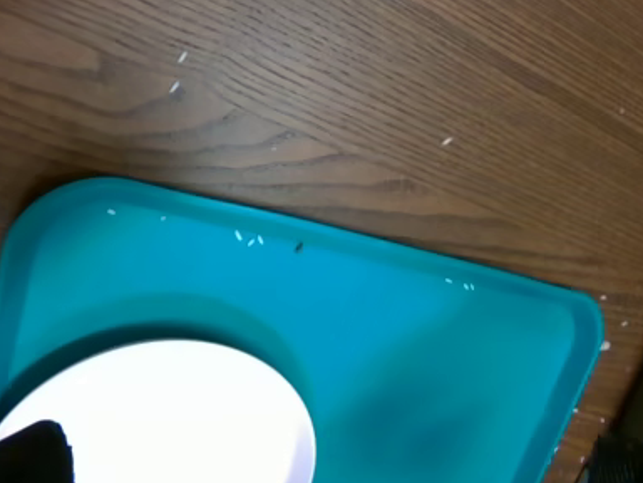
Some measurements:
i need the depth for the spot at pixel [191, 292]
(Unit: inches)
11.6
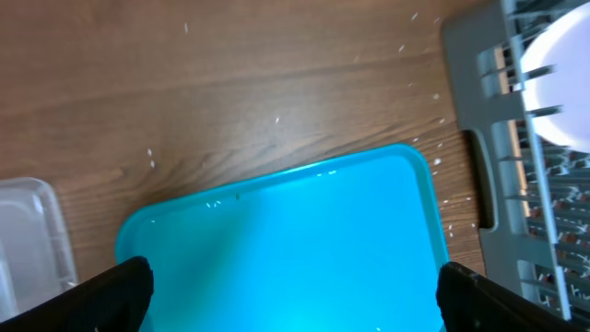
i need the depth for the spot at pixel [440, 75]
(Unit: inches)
17.3
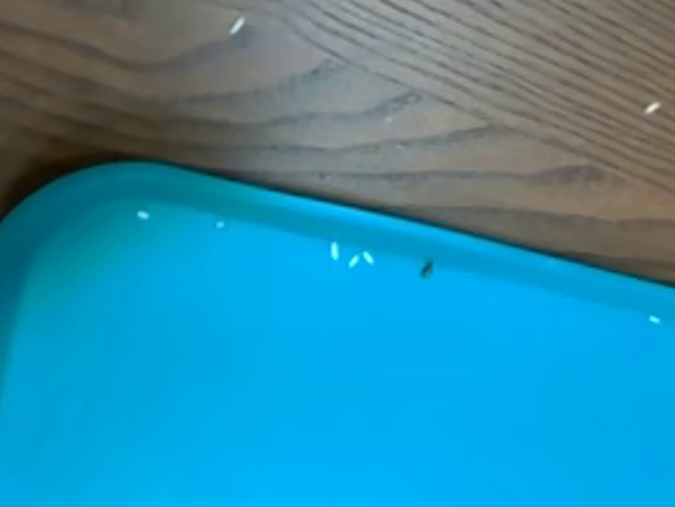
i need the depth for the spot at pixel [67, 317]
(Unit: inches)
11.2
